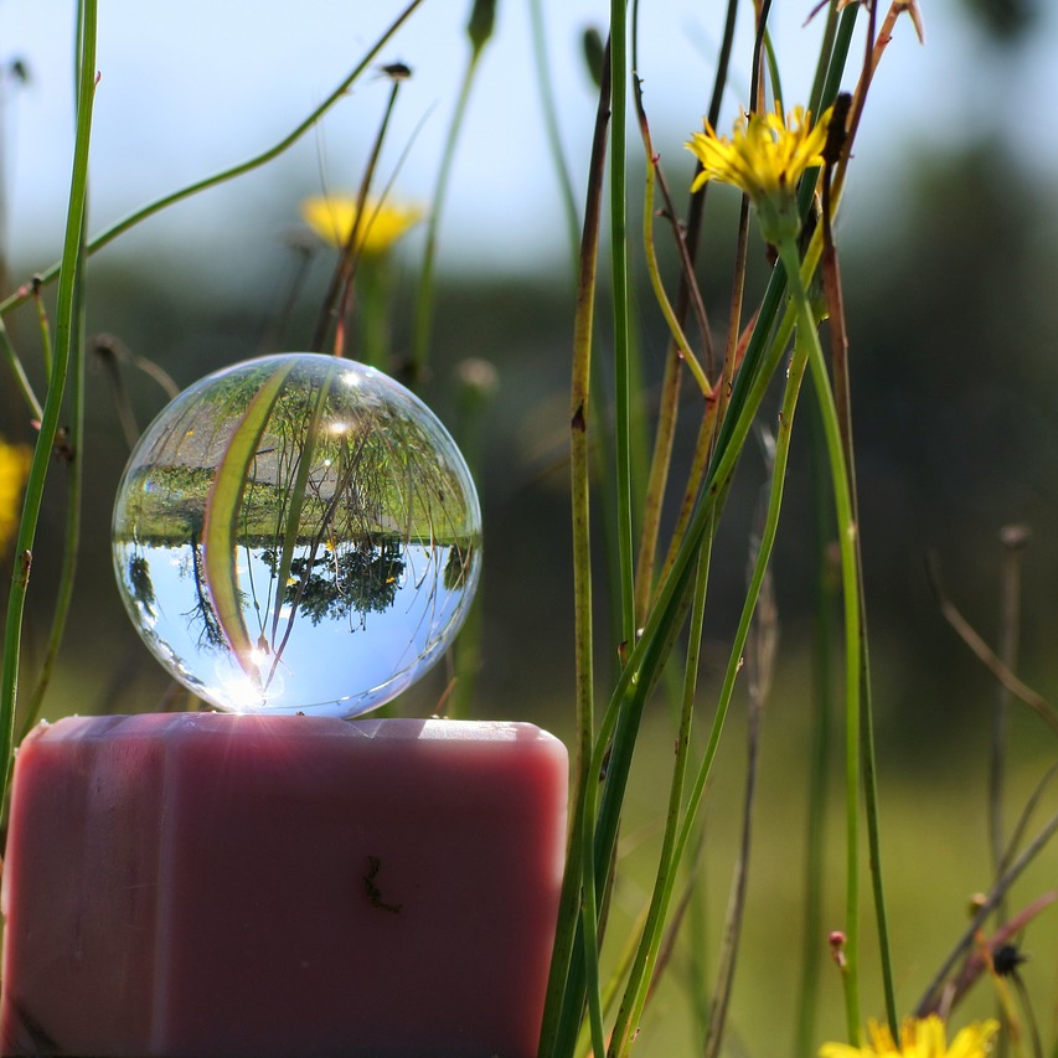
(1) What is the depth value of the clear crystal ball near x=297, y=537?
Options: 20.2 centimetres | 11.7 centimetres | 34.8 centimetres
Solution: 34.8 centimetres
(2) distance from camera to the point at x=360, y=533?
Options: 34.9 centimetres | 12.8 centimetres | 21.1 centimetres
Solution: 34.9 centimetres
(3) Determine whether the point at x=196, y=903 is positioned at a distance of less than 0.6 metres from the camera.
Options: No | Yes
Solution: Yes
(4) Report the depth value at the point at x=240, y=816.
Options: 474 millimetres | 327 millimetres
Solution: 327 millimetres
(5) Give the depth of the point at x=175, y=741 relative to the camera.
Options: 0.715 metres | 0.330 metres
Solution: 0.330 metres
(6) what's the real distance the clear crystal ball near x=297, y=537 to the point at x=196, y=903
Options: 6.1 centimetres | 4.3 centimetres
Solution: 6.1 centimetres
